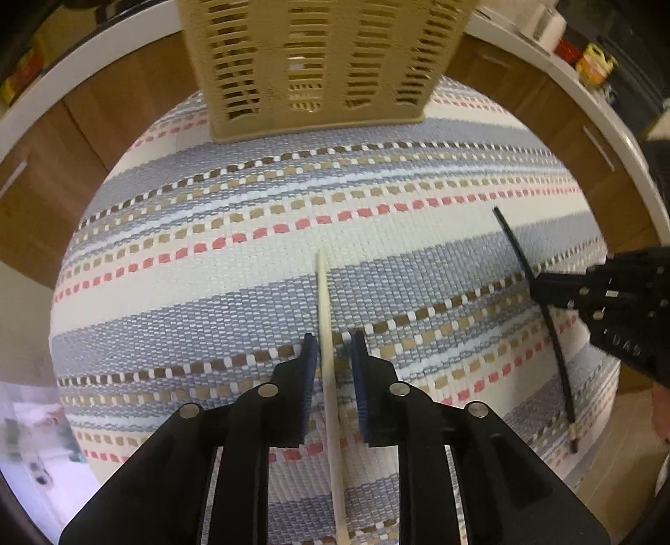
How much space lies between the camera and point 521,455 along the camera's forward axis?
43 millimetres

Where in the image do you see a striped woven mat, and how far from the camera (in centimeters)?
(251,260), 14.2 centimeters

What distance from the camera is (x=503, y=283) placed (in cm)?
15.5

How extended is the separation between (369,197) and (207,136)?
14.0cm

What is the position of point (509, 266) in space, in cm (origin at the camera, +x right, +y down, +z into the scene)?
(13.0, -0.9, 16.0)

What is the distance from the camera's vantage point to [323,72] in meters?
0.13

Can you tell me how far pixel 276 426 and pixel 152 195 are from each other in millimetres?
176

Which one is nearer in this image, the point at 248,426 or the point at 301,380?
the point at 248,426

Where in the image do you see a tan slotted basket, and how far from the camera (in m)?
[318, 67], 0.123 m

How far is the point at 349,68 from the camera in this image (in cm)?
12.9

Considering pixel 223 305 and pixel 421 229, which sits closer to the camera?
pixel 223 305

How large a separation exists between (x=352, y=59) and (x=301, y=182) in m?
0.09

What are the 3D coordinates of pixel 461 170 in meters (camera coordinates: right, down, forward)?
(0.105, -0.088, 0.182)

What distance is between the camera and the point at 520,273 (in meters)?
0.16

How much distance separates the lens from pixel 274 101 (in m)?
0.14

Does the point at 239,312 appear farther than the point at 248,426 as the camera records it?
Yes

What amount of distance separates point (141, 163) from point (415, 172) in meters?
0.22

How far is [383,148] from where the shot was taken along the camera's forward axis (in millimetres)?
179

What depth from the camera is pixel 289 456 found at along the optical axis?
0.11 metres
